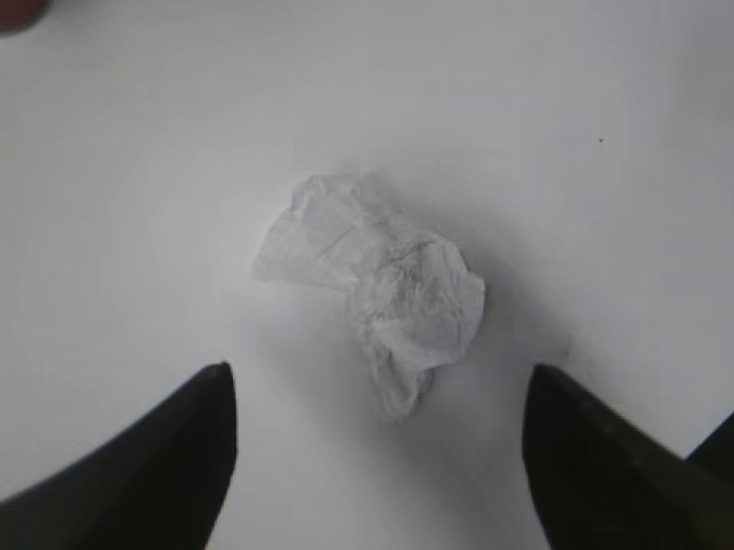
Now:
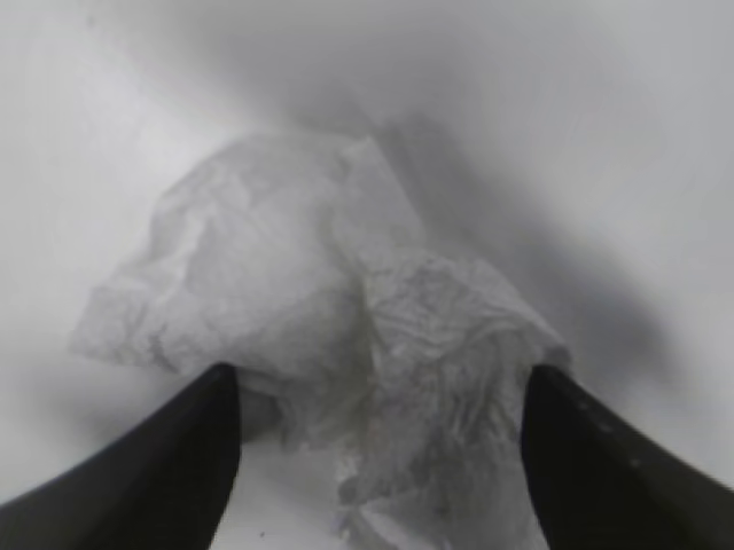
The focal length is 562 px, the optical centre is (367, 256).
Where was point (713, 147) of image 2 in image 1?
[528, 184]
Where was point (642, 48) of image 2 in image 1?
[481, 144]
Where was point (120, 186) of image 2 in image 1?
[260, 213]
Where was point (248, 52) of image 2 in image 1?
[310, 158]
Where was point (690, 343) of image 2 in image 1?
[544, 286]
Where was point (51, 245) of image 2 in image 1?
[232, 238]
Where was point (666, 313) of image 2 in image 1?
[525, 269]
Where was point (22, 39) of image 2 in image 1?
[227, 160]
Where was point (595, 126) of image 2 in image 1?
[465, 178]
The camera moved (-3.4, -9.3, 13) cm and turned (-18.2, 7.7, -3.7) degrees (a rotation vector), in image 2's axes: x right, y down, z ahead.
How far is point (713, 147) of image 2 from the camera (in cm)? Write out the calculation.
Match in image 1: (528, 184)
Lens distortion: small
Without the rotation = (528, 184) rotated by (18.2, -7.7, 3.7) degrees = (470, 3)
Parallax in x = 470 - 713 = -243 px
Pixels from centre = 470 - 367 = 103 px
Depth = (focal length * move right - pixels from centre * move ahead) / parallax = (562 * (-3.4) - 103 * 13) / (-243) = (-1910.8 - 1339) / (-243) = -3249.8 / (-243) = 13.4 cm
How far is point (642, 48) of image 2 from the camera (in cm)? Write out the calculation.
Match in image 1: (481, 144)
Lens distortion: small
Without the rotation = (481, 144) rotated by (18.2, -7.7, 3.7) degrees = (426, -51)
Parallax in x = 426 - 642 = -216 px
Pixels from centre = 426 - 367 = 59 px
Depth = (focal length * move right - pixels from centre * move ahead) / parallax = (562 * (-3.4) - 59 * 13) / (-216) = (-1910.8 - 767) / (-216) = -2677.8 / (-216) = 12.4 cm
